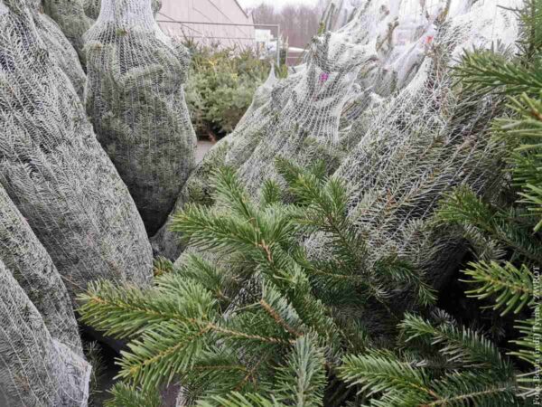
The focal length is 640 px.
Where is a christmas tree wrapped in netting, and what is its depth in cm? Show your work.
Pixel: (287, 118)
Opposite edges: (155, 245), (367, 37)
Size in pixels = √((367 - 155)² + (245 - 37)²) = 297 px
True size ≈ 120.0 cm
Depth = focal length · true size / size in pixels = 640 · 120.0 / 297 = 258.6 cm
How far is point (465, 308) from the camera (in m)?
1.803
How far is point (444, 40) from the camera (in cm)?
169.9
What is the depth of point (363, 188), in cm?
177.1
